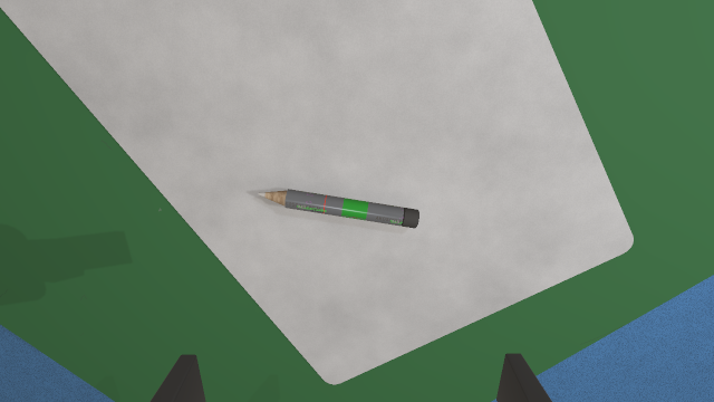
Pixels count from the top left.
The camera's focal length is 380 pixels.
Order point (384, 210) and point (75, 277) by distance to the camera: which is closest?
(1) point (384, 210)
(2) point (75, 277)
(1) point (384, 210)
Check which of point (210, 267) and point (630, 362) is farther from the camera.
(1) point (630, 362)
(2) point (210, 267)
(1) point (630, 362)
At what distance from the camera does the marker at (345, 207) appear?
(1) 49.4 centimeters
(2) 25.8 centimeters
(2) 25.8 centimeters
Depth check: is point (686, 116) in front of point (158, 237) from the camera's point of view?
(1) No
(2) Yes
(2) Yes
